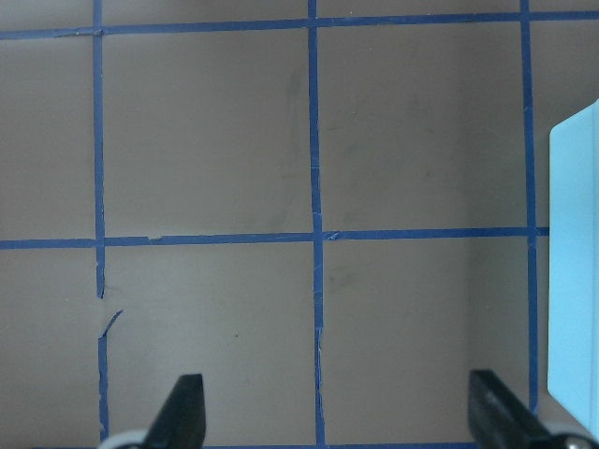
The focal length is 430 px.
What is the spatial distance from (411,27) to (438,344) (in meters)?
0.36

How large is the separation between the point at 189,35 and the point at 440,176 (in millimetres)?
324

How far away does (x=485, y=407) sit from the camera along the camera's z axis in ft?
0.43

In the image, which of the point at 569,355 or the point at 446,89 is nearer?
the point at 569,355

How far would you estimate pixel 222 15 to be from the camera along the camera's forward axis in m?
0.49

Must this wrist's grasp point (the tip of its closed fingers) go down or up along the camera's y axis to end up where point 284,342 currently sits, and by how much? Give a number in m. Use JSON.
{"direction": "down", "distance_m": 0.077}

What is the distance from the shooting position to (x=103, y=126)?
0.49 m

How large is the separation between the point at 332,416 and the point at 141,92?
1.397ft

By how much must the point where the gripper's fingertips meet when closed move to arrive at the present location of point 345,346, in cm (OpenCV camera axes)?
(3.5, 8.1, 32.8)

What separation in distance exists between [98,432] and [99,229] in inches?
9.16

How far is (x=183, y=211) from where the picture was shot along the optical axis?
0.49 metres

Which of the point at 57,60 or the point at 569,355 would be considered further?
the point at 57,60

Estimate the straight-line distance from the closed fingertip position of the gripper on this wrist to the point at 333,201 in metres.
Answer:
0.34

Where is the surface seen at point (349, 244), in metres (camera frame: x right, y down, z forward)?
(0.050, 0.026, 0.486)

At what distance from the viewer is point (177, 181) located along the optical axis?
48.9 centimetres

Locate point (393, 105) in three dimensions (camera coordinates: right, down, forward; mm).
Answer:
(99, -130, 484)

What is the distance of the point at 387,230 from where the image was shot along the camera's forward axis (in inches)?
19.12

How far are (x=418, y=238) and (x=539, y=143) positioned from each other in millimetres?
171

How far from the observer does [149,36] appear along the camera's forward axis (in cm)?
48.8

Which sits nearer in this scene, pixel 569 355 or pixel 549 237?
pixel 569 355

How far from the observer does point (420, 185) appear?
485 mm

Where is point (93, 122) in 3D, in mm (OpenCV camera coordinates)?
(-240, -113, 490)

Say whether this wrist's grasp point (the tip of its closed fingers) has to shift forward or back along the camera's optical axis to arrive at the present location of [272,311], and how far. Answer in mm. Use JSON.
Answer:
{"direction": "forward", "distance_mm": 329}

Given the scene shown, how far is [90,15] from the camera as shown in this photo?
0.49 metres

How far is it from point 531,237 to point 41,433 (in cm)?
60.0
